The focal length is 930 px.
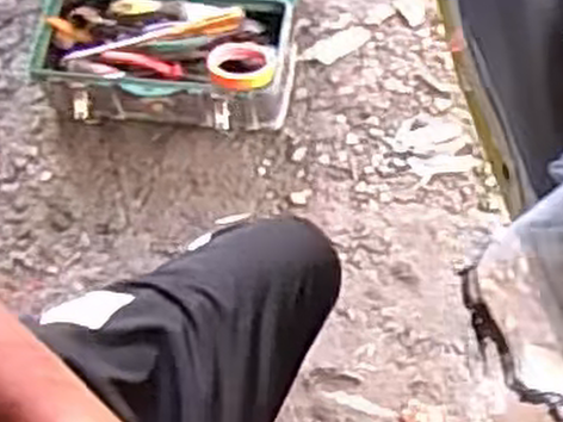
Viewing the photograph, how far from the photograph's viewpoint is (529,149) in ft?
2.57

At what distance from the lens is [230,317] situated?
0.74 m

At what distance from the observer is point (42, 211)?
142.6cm

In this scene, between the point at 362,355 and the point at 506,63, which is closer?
the point at 506,63

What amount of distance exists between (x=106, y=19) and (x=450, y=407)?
2.575 ft

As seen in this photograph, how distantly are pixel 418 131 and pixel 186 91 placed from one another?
35.1 centimetres

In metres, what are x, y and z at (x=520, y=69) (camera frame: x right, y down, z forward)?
(0.196, -0.116, 0.748)

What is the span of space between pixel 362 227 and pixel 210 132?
0.934 feet

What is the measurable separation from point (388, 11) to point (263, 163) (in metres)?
0.36

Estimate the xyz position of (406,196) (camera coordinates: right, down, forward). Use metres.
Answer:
(0.186, -0.022, 1.372)

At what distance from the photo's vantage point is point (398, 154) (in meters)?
1.41

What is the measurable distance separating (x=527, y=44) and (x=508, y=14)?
29 mm

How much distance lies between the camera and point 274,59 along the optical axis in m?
1.43

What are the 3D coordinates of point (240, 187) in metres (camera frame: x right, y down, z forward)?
(-0.059, -0.034, 1.413)

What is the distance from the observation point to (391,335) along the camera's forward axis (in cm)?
125.8

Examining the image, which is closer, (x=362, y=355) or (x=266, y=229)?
(x=266, y=229)

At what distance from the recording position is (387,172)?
1.40m

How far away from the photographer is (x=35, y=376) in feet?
1.59

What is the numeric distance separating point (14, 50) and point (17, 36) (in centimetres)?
3.3

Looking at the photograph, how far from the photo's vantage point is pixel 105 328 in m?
0.70
